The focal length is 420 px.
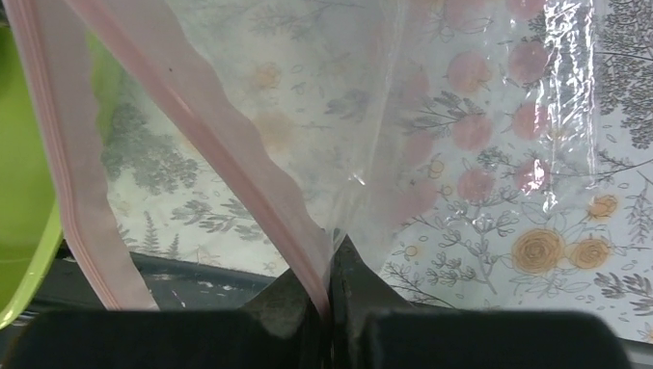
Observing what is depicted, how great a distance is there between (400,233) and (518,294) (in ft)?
0.366

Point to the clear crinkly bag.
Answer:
(460, 95)

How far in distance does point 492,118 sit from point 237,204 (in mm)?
192

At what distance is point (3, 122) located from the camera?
29.2 cm

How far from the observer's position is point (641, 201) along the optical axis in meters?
0.300

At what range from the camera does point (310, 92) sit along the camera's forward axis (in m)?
0.281

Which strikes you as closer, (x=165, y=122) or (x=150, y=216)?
(x=165, y=122)

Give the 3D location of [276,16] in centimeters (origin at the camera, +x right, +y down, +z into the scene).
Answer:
(-3.2, -10.7, 26.6)

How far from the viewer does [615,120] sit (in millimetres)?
281

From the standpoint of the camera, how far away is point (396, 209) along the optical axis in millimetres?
309

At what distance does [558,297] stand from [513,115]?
0.521 feet

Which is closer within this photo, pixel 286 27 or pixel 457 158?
pixel 286 27

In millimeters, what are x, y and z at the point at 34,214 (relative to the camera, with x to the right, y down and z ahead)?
(-221, 23, 315)

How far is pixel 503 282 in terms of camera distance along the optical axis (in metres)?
0.328

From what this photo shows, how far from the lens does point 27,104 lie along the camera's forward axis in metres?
0.286

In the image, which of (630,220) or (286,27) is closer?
(286,27)

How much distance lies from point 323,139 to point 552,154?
162 mm

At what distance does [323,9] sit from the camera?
10.36 inches
